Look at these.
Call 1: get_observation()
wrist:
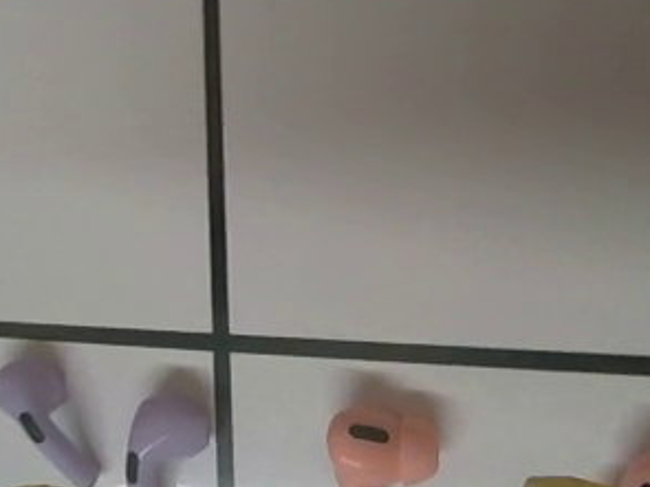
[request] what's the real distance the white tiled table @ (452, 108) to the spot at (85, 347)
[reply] 9.7 centimeters.
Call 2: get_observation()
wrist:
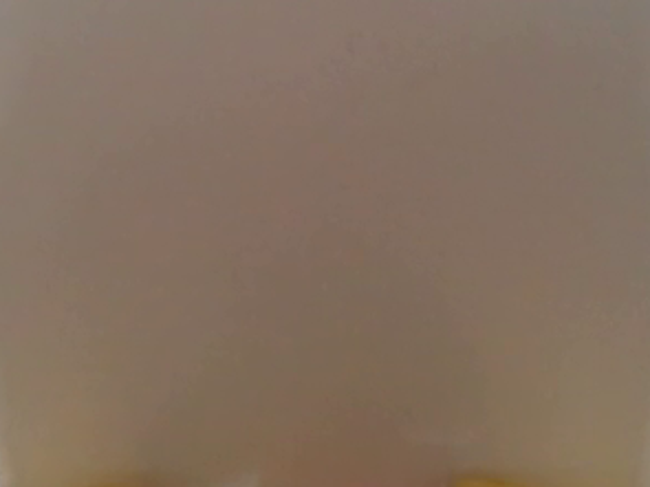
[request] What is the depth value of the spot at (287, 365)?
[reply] 8.9 centimeters.
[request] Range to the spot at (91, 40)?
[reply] 7.7 centimeters.
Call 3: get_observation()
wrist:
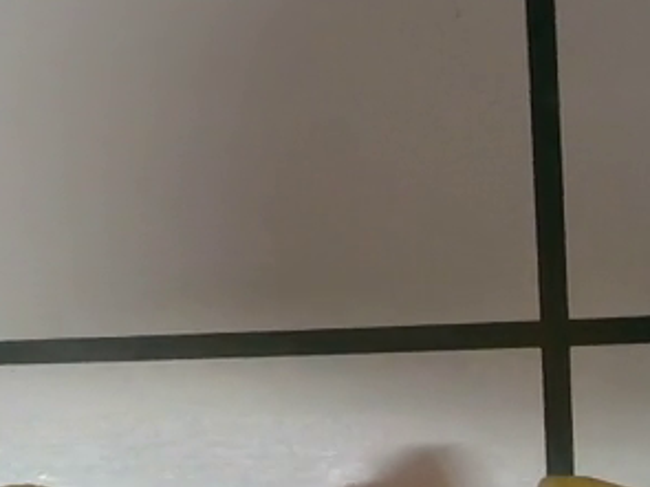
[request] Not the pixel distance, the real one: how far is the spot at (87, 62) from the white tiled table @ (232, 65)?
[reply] 2.2 centimeters.
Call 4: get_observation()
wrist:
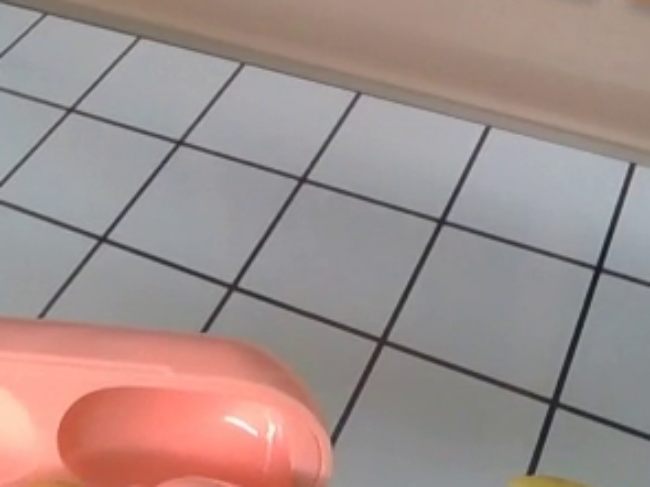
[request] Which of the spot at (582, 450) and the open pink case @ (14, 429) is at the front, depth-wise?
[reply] The open pink case @ (14, 429).
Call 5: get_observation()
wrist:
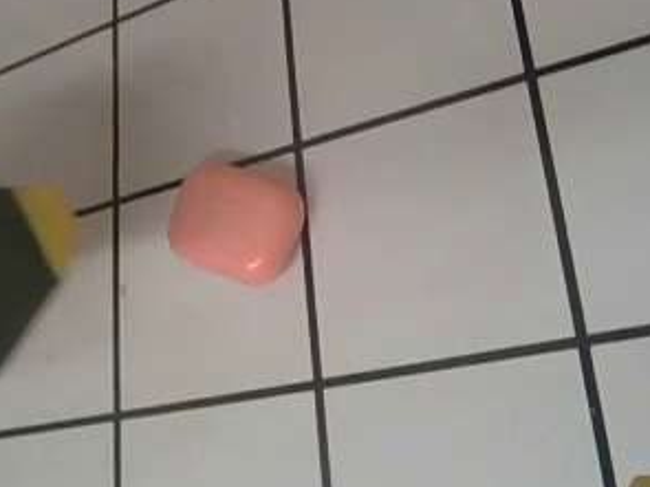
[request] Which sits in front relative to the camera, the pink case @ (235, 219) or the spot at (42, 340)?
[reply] The pink case @ (235, 219).
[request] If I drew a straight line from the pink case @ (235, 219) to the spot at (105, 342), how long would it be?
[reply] 9.4 centimeters.
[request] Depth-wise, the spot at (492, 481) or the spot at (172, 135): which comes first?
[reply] The spot at (492, 481).
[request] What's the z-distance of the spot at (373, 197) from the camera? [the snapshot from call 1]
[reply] 17.4 centimeters.
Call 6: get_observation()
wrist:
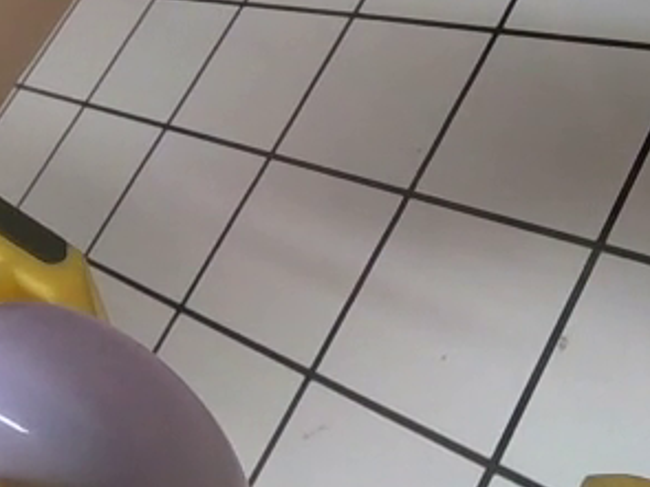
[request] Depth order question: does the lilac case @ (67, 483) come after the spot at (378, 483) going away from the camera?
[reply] No.
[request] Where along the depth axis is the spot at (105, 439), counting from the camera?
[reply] 8.6 centimeters.
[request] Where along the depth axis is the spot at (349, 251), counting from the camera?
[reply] 43.3 centimeters.
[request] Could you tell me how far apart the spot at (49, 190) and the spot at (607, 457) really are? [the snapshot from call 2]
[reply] 6.2 centimeters.
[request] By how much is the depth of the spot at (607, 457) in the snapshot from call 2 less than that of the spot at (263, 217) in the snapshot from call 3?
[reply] 3.6 centimeters.
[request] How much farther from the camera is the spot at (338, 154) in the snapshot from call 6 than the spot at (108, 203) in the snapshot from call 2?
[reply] 38.6 centimeters.
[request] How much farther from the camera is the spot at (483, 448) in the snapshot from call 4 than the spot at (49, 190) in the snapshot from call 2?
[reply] 38.4 centimeters.
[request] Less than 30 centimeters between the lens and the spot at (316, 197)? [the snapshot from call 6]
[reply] No.
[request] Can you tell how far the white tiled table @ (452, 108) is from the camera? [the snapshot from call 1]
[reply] 16.8 centimeters.
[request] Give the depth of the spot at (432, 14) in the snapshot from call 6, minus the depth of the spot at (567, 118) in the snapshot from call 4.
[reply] -14.4 centimeters.
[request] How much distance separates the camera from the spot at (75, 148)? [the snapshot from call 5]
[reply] 43.2 centimeters.
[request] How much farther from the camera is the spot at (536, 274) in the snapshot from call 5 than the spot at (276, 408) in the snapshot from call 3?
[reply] 17.4 centimeters.
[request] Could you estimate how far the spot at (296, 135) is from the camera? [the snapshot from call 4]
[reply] 62.9 centimeters.
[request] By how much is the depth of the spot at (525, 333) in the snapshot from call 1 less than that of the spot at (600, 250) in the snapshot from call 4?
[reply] 37.8 centimeters.
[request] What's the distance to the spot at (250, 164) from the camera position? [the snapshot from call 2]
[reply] 8.1 centimeters.
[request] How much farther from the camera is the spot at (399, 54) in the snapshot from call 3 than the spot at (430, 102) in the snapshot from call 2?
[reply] 4.3 centimeters.
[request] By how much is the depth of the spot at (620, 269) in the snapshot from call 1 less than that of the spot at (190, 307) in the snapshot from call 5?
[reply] 21.0 centimeters.
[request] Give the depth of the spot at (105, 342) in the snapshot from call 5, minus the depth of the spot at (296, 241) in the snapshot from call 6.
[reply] -6.3 centimeters.
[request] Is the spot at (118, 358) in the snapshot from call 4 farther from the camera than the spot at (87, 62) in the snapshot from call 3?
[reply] No.
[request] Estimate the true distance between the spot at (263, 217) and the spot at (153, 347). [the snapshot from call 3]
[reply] 2.7 centimeters.
